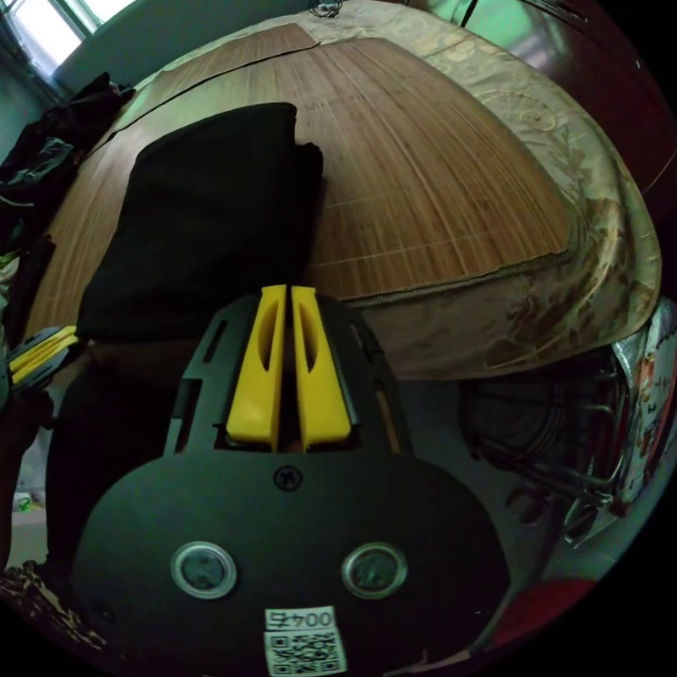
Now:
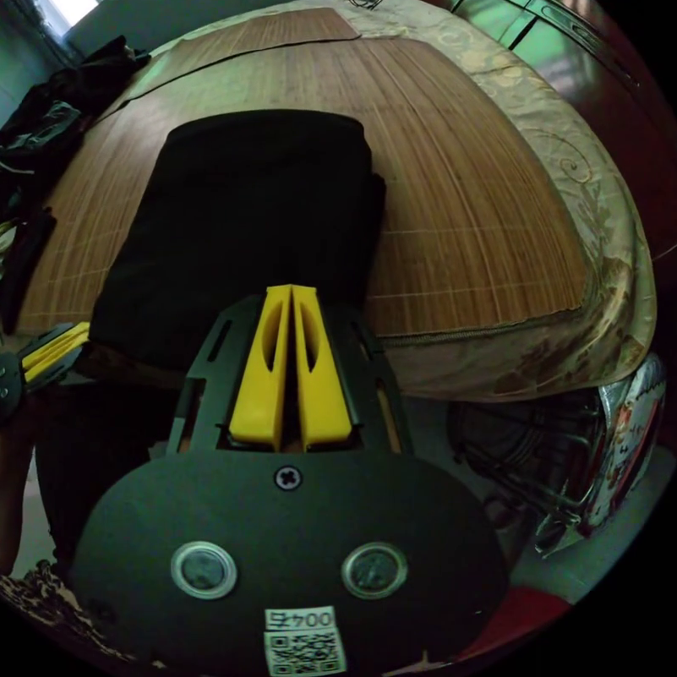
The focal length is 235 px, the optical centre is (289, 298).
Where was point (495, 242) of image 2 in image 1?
[451, 197]
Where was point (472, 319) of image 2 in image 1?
[430, 274]
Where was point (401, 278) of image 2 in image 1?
[348, 244]
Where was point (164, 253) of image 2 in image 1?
[135, 252]
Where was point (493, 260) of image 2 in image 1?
[450, 214]
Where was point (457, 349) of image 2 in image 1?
[420, 310]
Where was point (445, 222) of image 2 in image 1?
[393, 187]
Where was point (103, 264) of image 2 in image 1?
[93, 275]
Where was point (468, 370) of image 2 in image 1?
[444, 337]
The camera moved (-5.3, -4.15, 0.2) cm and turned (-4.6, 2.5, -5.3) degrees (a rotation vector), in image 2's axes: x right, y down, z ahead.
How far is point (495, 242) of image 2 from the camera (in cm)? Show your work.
Match in image 1: (451, 197)
Lens distortion: too large to triangulate
Depth by eye ≈ 18.4 cm
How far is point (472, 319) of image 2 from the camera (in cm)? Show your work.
Match in image 1: (430, 274)
Lens distortion: too large to triangulate
Depth by eye ≈ 17.4 cm
